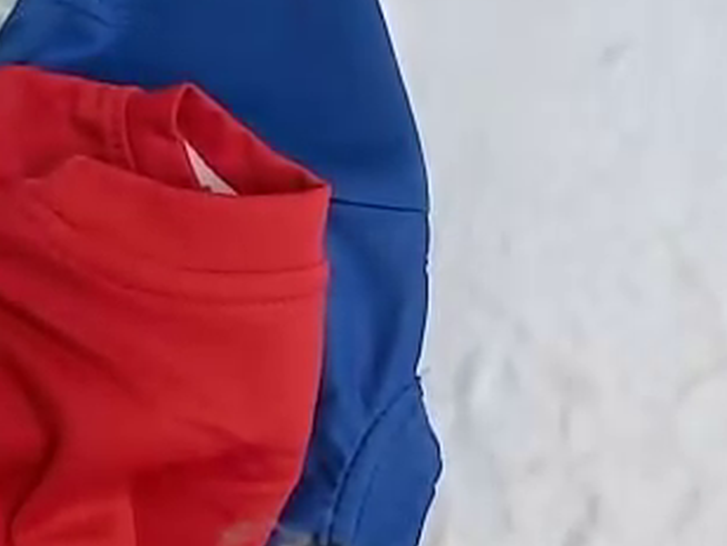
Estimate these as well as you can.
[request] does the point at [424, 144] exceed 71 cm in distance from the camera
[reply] no
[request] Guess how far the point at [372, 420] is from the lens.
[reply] around 28.6 cm
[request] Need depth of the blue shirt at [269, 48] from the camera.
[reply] around 31.5 cm
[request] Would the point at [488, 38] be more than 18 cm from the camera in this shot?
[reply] yes
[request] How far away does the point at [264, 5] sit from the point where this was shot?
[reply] around 32.0 cm
